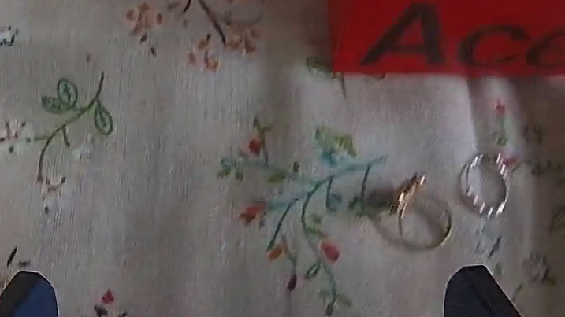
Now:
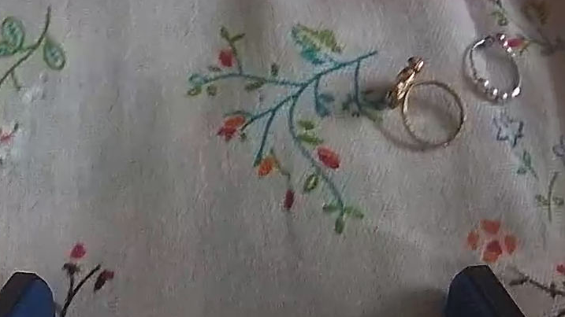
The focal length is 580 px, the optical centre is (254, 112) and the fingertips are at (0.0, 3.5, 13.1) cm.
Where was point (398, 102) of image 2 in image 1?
[397, 210]
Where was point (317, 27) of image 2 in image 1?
[338, 131]
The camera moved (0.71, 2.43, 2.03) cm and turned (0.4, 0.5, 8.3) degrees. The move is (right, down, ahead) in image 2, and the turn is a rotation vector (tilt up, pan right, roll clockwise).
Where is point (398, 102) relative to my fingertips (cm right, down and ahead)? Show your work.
Same point in image 1: (397, 210)
Lens distortion: small
With the camera's turn undone = (397, 210) rotated by (-0.4, -0.5, -8.3) degrees = (405, 193)
Disparity in y = 193 − 102 = 91 px
Pixels from centre = 193 − 112 = 81 px
Depth = (focal length × move down − pixels from centre × move ahead) / disparity = (580 × 2.43 − 81 × 2.03) / 91 = (1409.4 − 164.43) / 91 = 1244.97 / 91 = 13.7 cm
Right of the camera = (x − centre x) × depth / focal length = (398 − 254) × 13.7 / 580 = 3.4 cm
Down from the camera = (y − centre y) × depth / focal length = (102 − 112) × 13.7 / 580 = -0.2 cm
From the fingertips = (right, down, depth) − fingertips = (3.4, -0.2, 13.7) − (0.0, 3.5, 13.1) = (3.4, -3.7, 0.6) cm
If I closed now, would that point be between the fingertips? no
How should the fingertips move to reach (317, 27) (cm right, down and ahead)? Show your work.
Same point in image 1: (338, 131)
Lens distortion: small
With the camera's turn undone = (338, 131) rotated by (-0.4, -0.5, -8.3) degrees = (335, 123)
Disparity in y = 123 − 27 = 96 px
Pixels from centre = 123 − 112 = 11 px
Depth = (focal length × move down − pixels from centre × move ahead) / disparity = (580 × 2.43 − 11 × 2.03) / 96 = (1409.4 − 22.33) / 96 = 1387.07 / 96 = 14.4 cm
Right of the camera = (x − centre x) × depth / focal length = (317 − 254) × 14.4 / 580 = 1.6 cm
Down from the camera = (y − centre y) × depth / focal length = (27 − 112) × 14.4 / 580 = -2.1 cm
From the fingertips = (right, down, depth) − fingertips = (1.6, -2.1, 14.4) − (0.0, 3.5, 13.1) = (1.6, -5.6, 1.3) cm
If I closed now, would that point be between the fingertips? no
